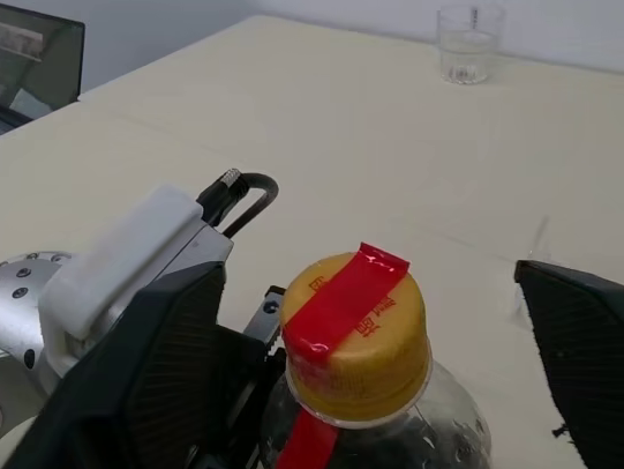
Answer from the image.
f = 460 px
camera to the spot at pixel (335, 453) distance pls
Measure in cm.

The depth is 10.6 centimetres.

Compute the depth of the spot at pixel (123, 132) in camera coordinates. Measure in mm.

The spot at pixel (123, 132) sits about 578 millimetres away.

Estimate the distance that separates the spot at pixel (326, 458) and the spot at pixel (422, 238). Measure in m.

I get 0.293 metres.

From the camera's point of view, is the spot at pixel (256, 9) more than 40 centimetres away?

yes

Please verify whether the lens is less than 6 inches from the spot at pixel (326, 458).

yes

